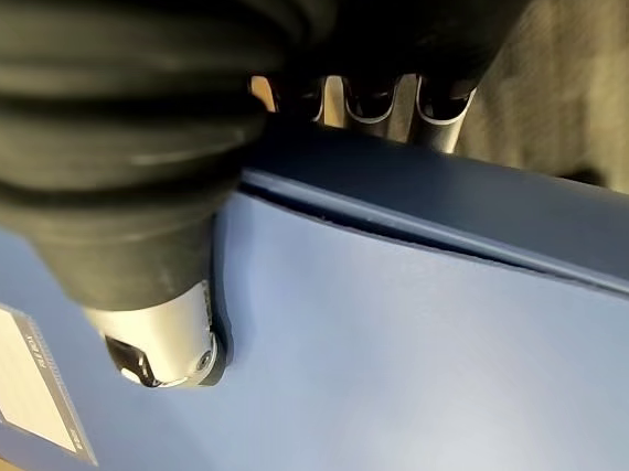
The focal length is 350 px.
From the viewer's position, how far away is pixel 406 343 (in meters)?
0.081

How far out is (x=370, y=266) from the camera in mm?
72

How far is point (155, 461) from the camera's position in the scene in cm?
13.1

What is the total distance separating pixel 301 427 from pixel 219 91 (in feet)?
0.311

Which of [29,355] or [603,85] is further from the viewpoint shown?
[603,85]

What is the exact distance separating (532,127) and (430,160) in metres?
0.532

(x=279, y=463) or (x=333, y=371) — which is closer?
(x=333, y=371)

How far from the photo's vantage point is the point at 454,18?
0.078 meters

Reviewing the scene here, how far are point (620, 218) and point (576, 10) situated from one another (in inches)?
20.53

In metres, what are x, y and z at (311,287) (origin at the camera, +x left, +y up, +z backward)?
(0.001, -0.012, -0.079)

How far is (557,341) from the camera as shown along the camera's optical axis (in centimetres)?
7.1

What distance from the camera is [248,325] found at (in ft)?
0.288

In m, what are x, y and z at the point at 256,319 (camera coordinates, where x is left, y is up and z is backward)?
(0.015, -0.021, -0.086)

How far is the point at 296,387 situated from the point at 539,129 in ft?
1.843

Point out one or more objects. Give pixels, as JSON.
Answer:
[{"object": "folder", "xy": [418, 371]}]

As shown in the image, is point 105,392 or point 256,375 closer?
point 256,375

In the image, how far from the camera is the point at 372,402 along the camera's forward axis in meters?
0.093

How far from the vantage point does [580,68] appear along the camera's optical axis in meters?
0.472
